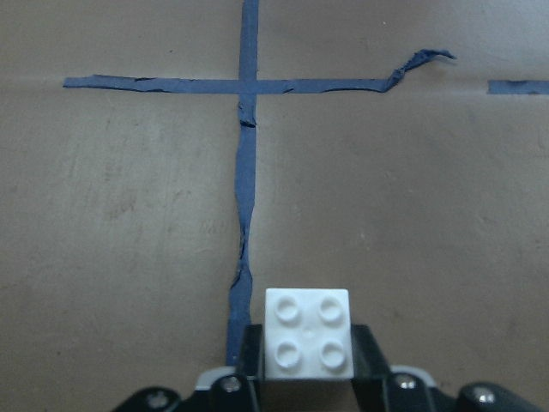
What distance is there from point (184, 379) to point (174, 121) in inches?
5.00

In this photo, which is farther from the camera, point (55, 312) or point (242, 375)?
point (55, 312)

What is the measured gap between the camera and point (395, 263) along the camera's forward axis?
177mm

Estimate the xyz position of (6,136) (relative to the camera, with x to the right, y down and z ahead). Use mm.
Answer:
(-143, -35, 206)

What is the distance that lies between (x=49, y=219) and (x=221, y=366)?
0.106 m

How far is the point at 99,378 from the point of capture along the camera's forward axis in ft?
0.511

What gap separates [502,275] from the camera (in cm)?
17.5

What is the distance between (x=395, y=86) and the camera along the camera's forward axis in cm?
22.3

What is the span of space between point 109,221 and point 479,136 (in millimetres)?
191

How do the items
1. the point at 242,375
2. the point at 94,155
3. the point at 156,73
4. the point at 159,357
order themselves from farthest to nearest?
the point at 156,73 → the point at 94,155 → the point at 159,357 → the point at 242,375

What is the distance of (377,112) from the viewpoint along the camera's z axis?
21.4 cm

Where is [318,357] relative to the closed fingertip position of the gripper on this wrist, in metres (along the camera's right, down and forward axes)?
(0.003, -0.006, -0.021)

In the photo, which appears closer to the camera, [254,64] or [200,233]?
[200,233]

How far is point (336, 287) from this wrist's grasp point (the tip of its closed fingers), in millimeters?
30

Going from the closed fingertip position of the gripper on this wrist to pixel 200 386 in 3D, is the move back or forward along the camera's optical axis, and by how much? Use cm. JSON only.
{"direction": "back", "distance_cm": 2.1}

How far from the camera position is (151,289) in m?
0.171

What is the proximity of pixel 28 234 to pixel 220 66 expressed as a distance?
132 mm

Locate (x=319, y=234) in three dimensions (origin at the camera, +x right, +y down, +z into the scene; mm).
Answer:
(18, 15, 183)

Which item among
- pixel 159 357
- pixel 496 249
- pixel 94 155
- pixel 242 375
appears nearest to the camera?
pixel 242 375

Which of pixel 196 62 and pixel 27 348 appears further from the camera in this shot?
pixel 196 62

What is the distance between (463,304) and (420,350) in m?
0.028

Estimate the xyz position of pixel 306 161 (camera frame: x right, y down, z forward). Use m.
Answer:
(0.014, -0.021, 0.200)

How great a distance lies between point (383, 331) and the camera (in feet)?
0.538

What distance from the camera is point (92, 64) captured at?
0.749 ft

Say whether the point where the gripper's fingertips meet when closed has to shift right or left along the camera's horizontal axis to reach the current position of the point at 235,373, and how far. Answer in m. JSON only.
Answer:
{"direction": "left", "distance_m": 0.024}

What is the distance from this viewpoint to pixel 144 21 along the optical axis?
0.244 m

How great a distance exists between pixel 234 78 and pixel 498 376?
19.2cm
